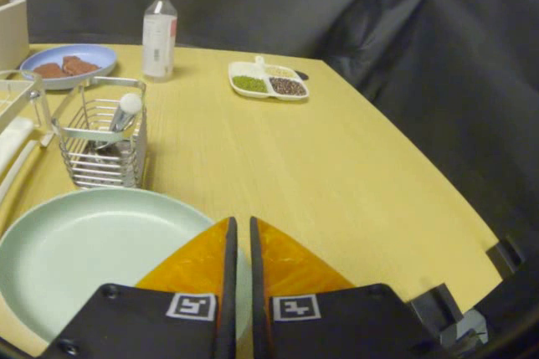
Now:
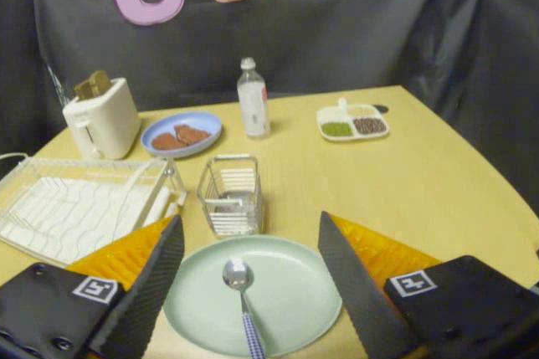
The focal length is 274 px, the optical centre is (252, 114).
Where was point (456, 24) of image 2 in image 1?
[395, 14]
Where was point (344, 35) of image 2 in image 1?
out of view
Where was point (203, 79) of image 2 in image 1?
[114, 20]
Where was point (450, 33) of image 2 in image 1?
[386, 21]
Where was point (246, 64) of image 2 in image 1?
out of view
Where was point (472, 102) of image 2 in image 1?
[393, 93]
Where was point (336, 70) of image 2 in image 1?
[255, 33]
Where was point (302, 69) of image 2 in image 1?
[220, 25]
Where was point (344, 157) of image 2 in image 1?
[255, 115]
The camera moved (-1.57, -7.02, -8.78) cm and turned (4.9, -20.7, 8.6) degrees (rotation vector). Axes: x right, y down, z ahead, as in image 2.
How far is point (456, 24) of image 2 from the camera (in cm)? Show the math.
Same point in image 1: (395, 14)
Lens distortion: too large to triangulate
Depth by eye: about 70.8 cm
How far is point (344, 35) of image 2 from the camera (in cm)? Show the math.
Same point in image 1: out of view, so can't triangulate
Depth by eye: about 79.6 cm
